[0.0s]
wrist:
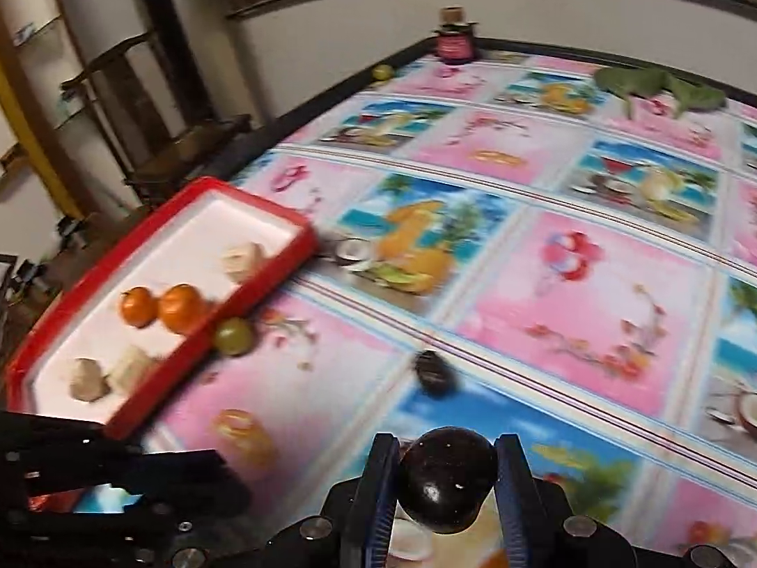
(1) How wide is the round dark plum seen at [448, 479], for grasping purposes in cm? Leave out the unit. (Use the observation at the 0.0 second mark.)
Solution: 2.6
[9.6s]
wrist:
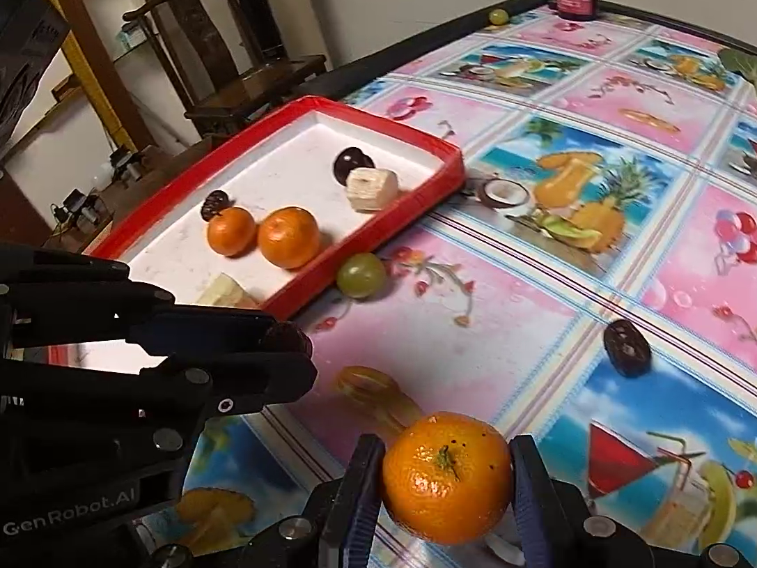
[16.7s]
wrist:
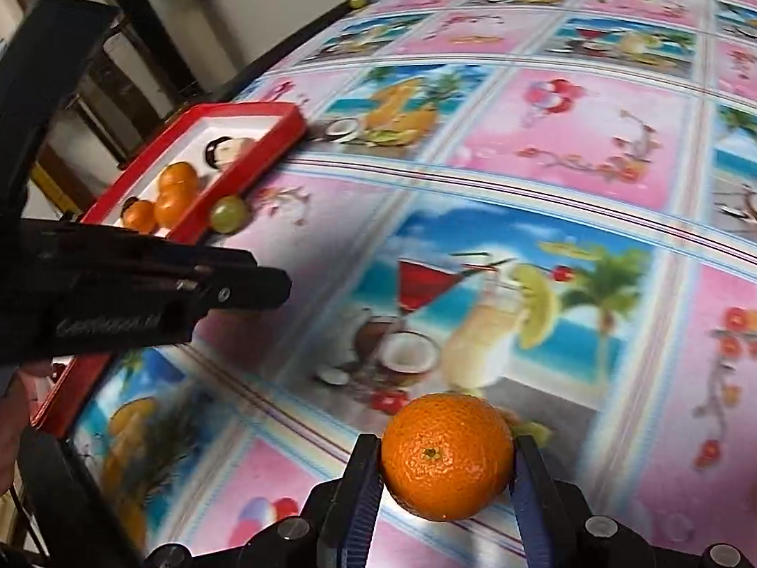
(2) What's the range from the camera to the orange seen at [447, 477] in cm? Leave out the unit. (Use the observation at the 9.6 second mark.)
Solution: 9.9
